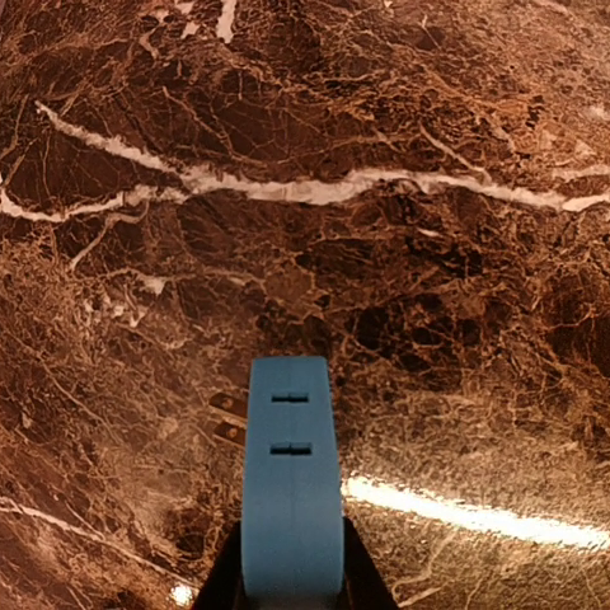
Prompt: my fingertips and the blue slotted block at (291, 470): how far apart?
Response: The gap is 1.0 in.

